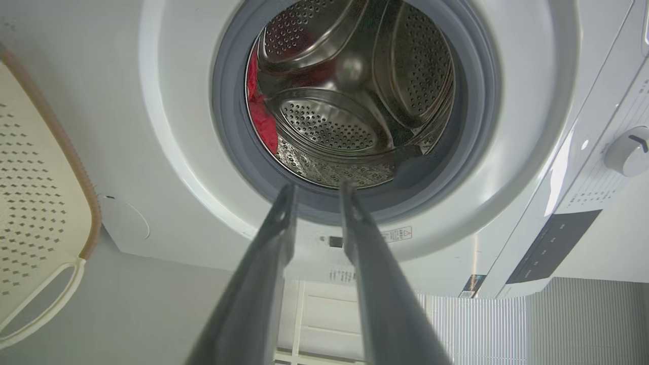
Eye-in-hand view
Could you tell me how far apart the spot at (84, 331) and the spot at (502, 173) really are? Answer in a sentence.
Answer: The spot at (84, 331) and the spot at (502, 173) sit about 780 mm from each other.
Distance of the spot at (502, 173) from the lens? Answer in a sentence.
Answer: The camera's distance to the spot at (502, 173) comes out to 319 mm.
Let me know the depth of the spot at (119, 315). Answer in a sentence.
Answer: The camera sees the spot at (119, 315) at a depth of 550 mm.
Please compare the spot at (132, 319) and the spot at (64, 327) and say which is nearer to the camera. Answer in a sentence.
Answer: Of the spot at (132, 319) and the spot at (64, 327), the one in front from the camera's view is the spot at (64, 327).
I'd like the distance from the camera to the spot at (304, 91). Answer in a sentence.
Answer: The image puts the spot at (304, 91) at a depth of 682 mm.
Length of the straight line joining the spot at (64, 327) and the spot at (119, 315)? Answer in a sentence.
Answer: The real-world distance between the spot at (64, 327) and the spot at (119, 315) is approximately 128 mm.
